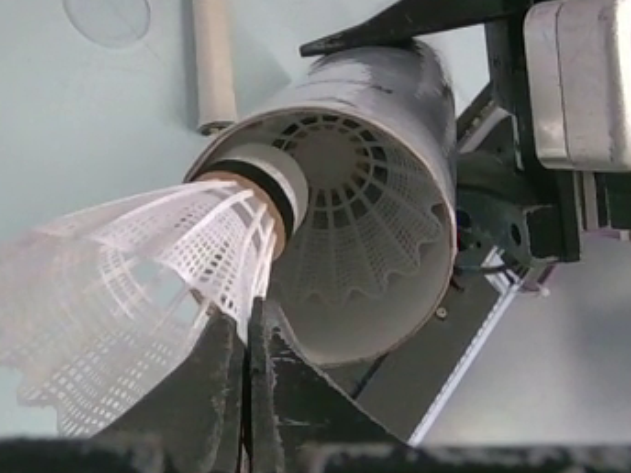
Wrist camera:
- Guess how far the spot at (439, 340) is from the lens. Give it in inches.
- About 24.1 in.
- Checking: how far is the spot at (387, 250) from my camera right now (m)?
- About 0.182 m.
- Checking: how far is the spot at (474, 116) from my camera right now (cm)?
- About 70.4 cm.
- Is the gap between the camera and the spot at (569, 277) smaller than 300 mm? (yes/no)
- No.
